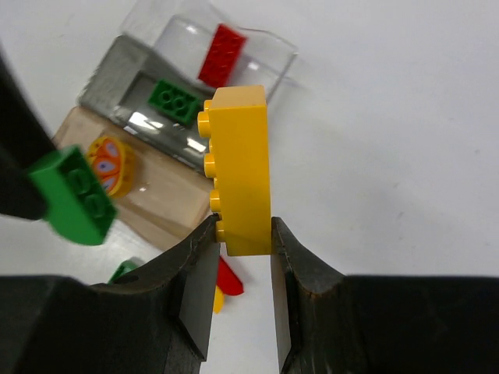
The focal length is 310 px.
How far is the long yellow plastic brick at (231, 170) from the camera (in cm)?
11.6
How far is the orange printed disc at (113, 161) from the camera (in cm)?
32.5
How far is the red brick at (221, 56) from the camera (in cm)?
34.1
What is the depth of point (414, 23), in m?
0.394
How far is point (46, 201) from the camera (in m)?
0.145
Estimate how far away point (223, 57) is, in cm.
32.8
